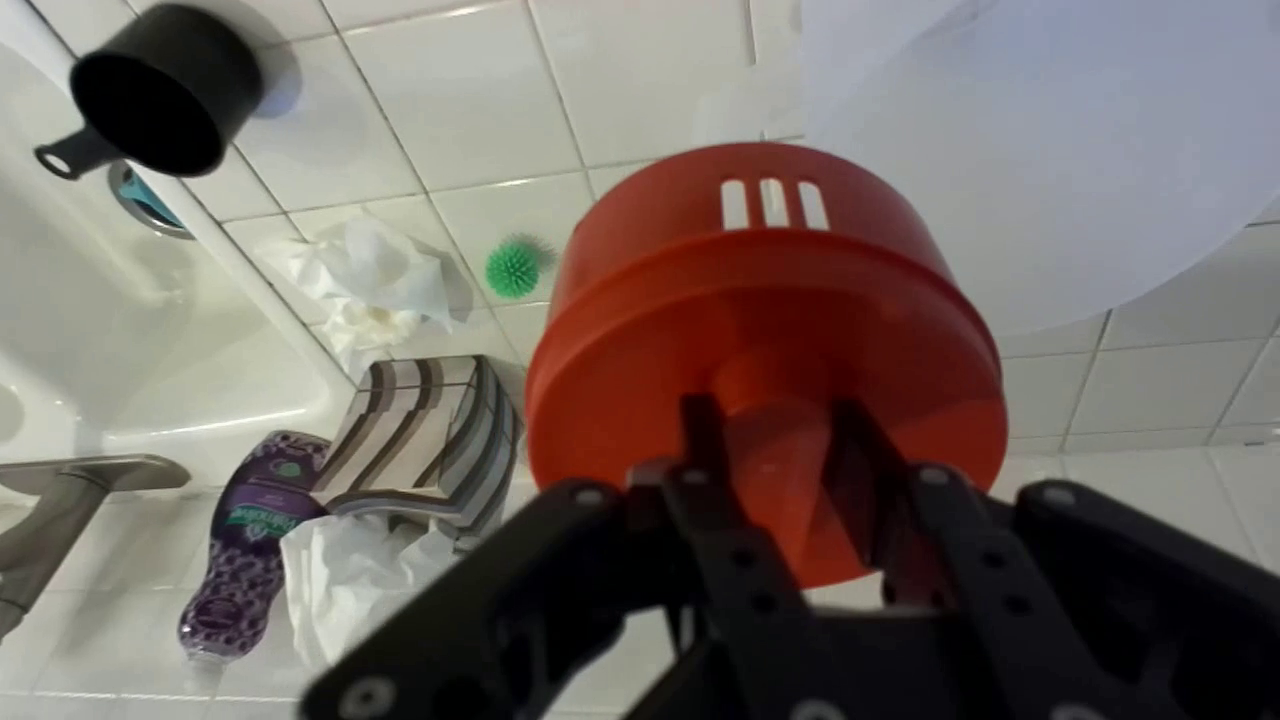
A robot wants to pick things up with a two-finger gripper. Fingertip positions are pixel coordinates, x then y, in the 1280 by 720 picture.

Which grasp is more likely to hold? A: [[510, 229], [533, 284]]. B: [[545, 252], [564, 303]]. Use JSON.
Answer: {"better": "A", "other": "slips"}

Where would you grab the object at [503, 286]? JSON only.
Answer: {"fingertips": [[485, 242], [545, 273]]}

